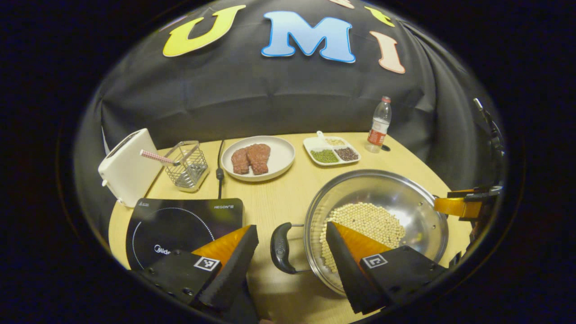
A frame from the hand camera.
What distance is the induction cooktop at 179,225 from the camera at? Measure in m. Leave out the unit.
0.172
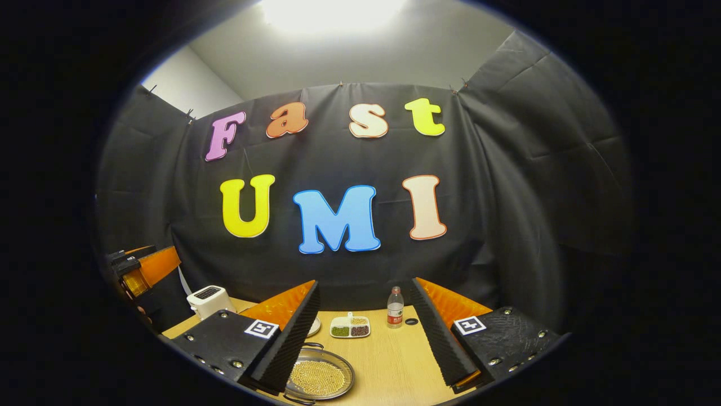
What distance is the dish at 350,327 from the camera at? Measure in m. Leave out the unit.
0.573
